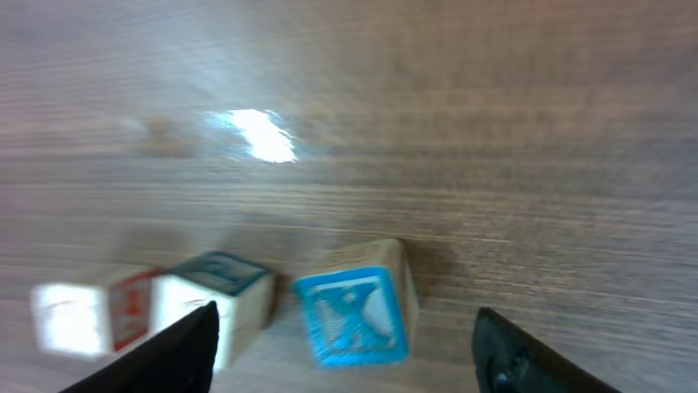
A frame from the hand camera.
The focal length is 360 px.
<question>Must the end effector translate rightward to align with the pale wooden cube near (91,307)?</question>
<answer>nope</answer>
<question>How far should the hand move laterally to line up with the small wooden cube near (219,277) (cm)? Roughly is fine. Just the number. Use signs: + is right.</question>
<answer>-5</answer>
<question>Please estimate how far the small wooden cube near (219,277) lies ahead of the gripper tips along its pointing axis. (in cm) Roughly is fine. Just the number.</question>
<answer>3</answer>
